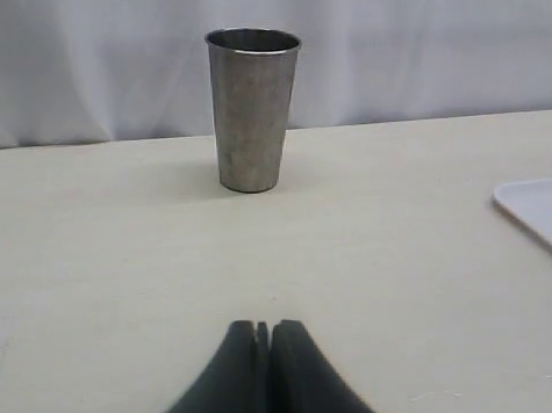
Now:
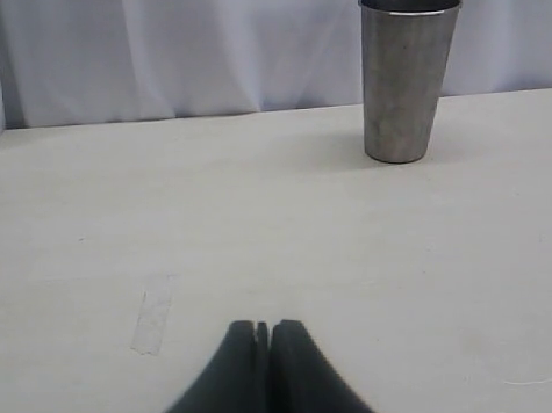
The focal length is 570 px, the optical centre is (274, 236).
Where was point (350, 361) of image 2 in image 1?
hidden
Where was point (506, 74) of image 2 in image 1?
[348, 109]
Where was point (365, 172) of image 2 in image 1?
[219, 201]
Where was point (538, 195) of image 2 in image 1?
[376, 221]
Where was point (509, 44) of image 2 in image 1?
[349, 82]
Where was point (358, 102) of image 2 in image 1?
[211, 133]
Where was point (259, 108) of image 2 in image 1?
[113, 137]
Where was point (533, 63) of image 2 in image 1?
[371, 99]
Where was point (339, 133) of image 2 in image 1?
[194, 163]
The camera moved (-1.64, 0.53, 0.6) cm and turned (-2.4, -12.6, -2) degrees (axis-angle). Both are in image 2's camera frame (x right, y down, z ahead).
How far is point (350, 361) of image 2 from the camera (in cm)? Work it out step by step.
In image 1: hidden, so can't triangulate
Depth by eye ≈ 35.0 cm
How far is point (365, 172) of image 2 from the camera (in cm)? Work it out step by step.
In image 1: (219, 201)
Lens distortion: small
Without the rotation = (219, 201) rotated by (2.4, 12.6, 2) degrees = (347, 177)
Shift in x = 347 - 365 = -18 px
Pixels from centre = 347 - 274 = 73 px
Depth = (focal length × move right - pixels from centre × move ahead) / shift = (570 × (-1.64) - 73 × 0.6) / (-18) = (-934.8 - 43.8) / (-18) = -978.6 / (-18) = 54.4 cm
